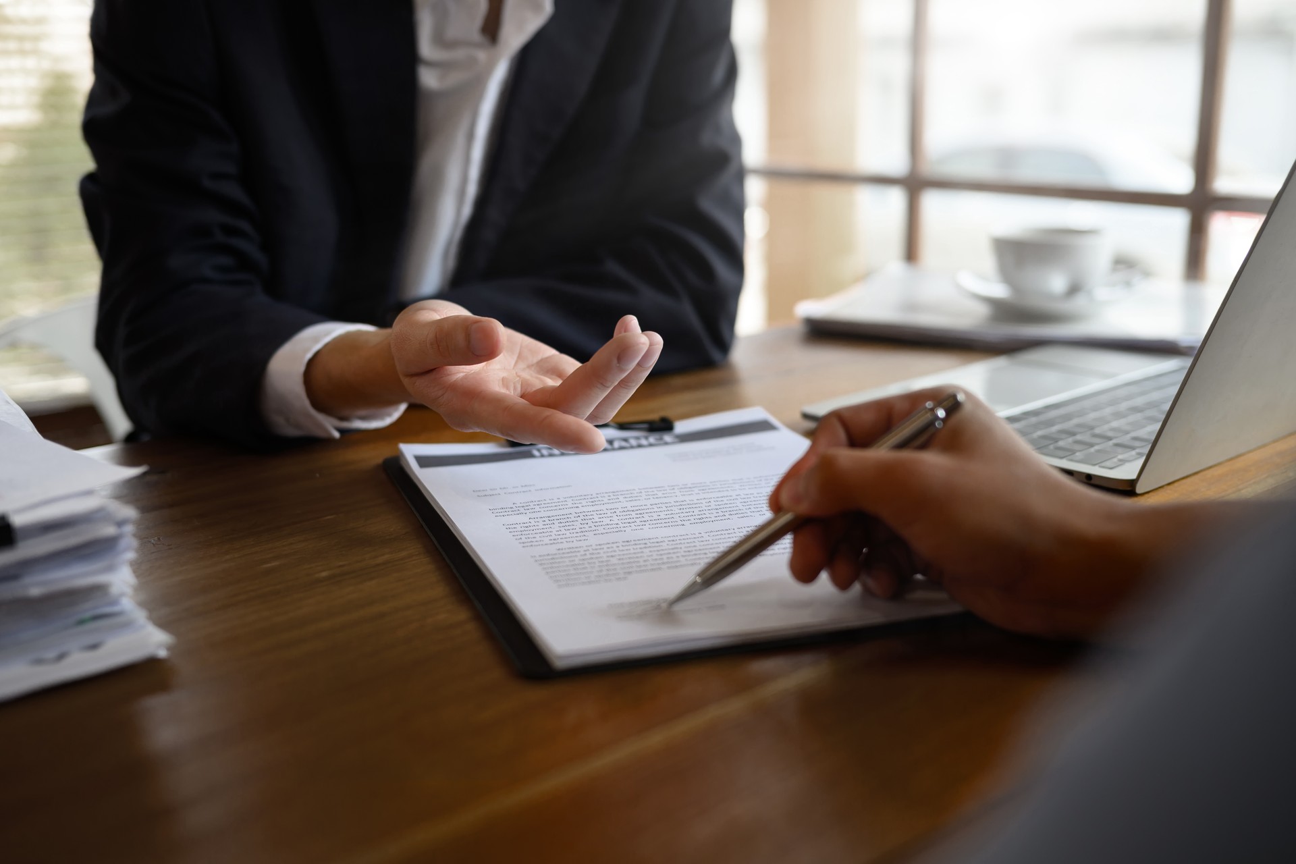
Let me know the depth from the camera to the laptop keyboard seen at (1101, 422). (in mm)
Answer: 882 millimetres
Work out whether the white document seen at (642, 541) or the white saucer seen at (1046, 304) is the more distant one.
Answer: the white saucer
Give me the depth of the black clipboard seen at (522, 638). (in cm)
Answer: 64.1 centimetres
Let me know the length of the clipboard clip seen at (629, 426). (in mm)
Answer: 103 millimetres
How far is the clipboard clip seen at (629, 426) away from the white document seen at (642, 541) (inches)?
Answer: 7.5 inches
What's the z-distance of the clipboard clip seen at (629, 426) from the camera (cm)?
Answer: 90.1 centimetres
